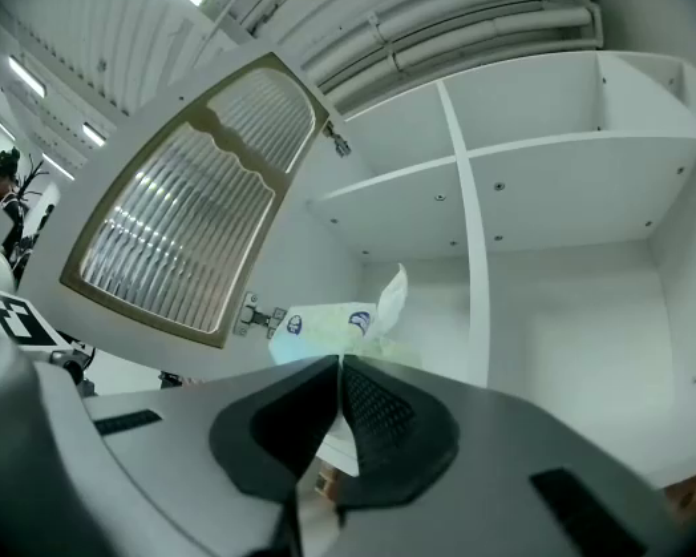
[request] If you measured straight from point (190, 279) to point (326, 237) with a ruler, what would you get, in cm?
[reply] Approx. 26 cm
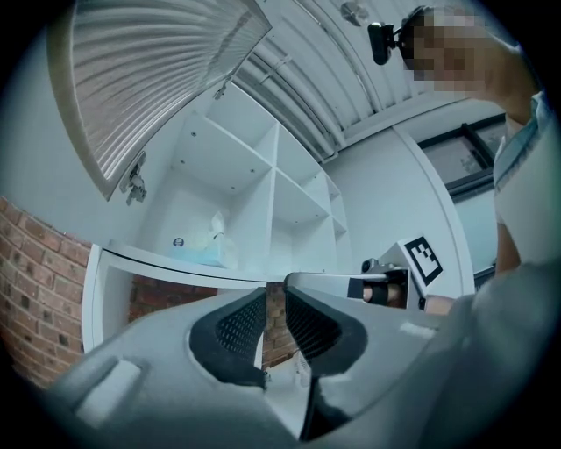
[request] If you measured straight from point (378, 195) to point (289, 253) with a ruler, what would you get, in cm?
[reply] Approx. 97 cm
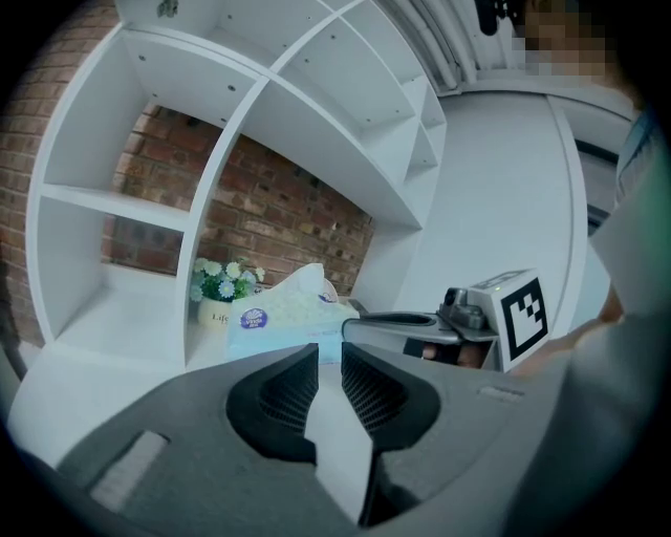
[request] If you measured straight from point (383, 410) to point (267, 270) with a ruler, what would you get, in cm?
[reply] Approx. 58 cm
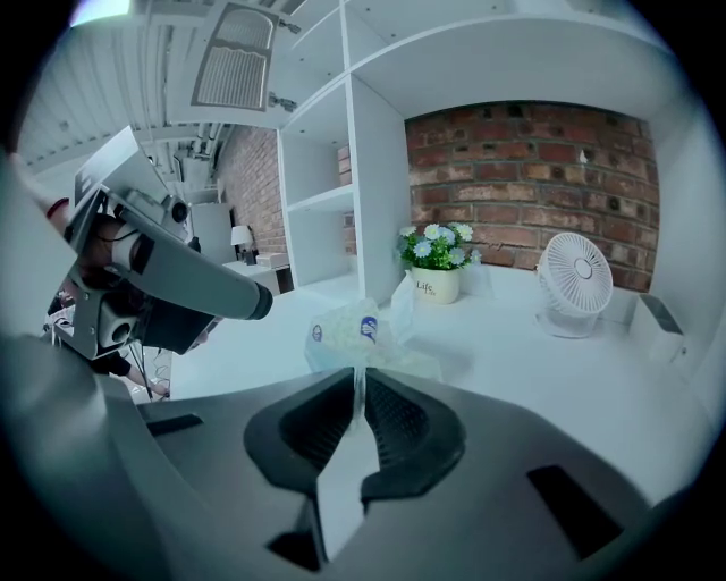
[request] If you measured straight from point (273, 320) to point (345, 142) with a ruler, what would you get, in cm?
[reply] Approx. 61 cm
